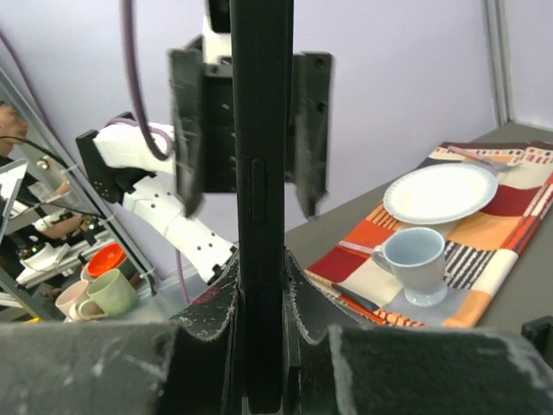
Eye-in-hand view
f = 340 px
i wonder if the small cup near <411, 254> is wider than 20 cm
No.

Which sits closer to the camera, the small cup near <411, 254> or the white plate near <441, 194>, in this frame?
The small cup.

What is the maximum extent of the small cup near <411, 254>, in cm?
About 11.7 cm.

Estimate, in the real 3D scene, the distance from the small cup near <411, 254> to the white plate near <441, 194>. Report lengths in cm.
About 23.4 cm.

